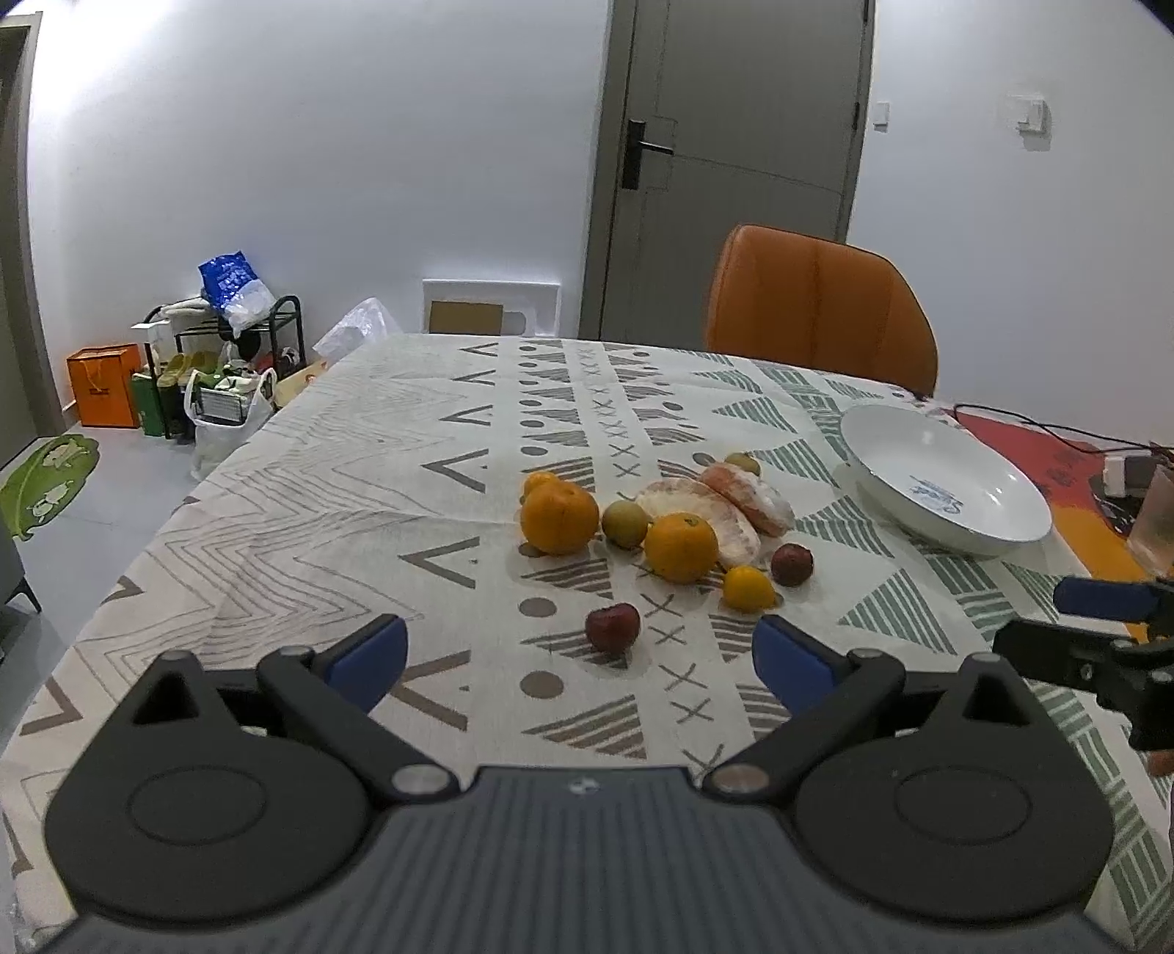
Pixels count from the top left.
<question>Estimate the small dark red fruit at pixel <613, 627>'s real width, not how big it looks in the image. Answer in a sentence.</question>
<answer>The span of the small dark red fruit at pixel <613, 627> from edge to edge is 2.3 centimeters.</answer>
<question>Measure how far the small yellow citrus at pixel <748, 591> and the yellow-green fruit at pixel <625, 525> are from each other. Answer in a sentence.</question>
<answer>A straight line from the small yellow citrus at pixel <748, 591> to the yellow-green fruit at pixel <625, 525> would be 7.6 centimeters long.</answer>
